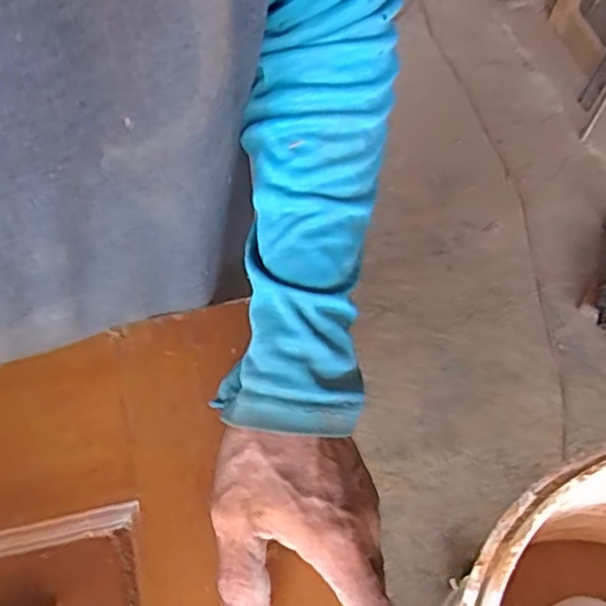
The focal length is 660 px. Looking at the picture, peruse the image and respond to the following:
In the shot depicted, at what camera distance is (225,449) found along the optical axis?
34.6 cm

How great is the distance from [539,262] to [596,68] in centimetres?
59.7

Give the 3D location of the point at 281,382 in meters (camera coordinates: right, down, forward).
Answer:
(-0.012, 0.042, 0.339)

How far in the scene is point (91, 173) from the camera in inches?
11.22

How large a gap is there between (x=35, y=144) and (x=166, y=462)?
20.2cm

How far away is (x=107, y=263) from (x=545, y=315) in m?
1.28

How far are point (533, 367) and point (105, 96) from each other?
127.4 cm

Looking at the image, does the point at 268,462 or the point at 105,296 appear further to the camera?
the point at 105,296

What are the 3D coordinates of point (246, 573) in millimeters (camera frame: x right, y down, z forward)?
(-29, 137, 325)

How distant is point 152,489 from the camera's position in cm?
37.1

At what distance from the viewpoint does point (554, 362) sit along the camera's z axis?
4.608 ft

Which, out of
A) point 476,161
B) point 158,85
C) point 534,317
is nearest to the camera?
point 158,85

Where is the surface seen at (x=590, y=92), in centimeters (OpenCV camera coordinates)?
(74.0, -54.1, 178.3)

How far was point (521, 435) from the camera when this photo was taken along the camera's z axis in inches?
50.06

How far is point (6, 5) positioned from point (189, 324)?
0.26 metres

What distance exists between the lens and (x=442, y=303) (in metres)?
1.50

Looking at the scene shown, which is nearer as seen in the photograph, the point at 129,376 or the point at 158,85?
the point at 158,85

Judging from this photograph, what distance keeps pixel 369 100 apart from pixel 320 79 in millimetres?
29

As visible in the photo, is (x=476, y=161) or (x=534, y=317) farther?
(x=476, y=161)

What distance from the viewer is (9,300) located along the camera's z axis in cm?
33.4

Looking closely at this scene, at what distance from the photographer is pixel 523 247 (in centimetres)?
156.1

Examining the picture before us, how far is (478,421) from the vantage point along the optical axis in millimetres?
1293

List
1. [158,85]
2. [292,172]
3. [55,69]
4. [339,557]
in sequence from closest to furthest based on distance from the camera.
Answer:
1. [55,69]
2. [158,85]
3. [339,557]
4. [292,172]
